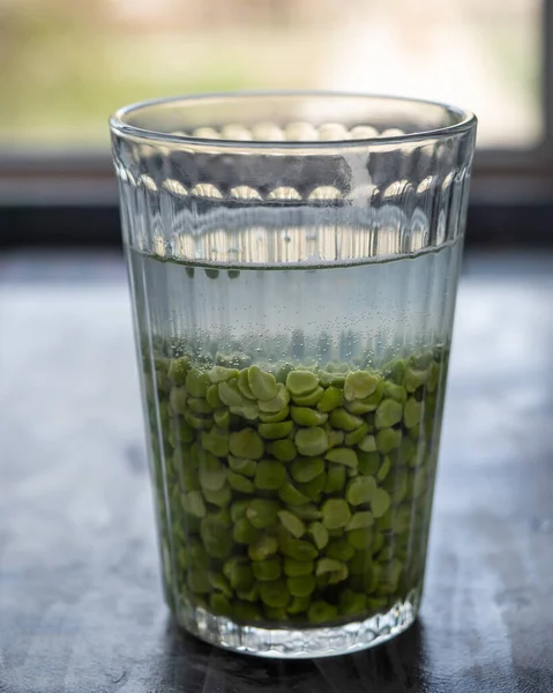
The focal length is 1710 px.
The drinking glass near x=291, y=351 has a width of 66 mm.
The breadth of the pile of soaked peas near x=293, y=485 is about 60 mm.
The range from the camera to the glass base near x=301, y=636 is 379 mm.
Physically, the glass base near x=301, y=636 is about 50 mm in length.
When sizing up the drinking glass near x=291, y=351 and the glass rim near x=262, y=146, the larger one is the drinking glass.
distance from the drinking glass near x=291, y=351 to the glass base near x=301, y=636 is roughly 66 mm
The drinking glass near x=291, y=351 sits 360 mm from the camera.
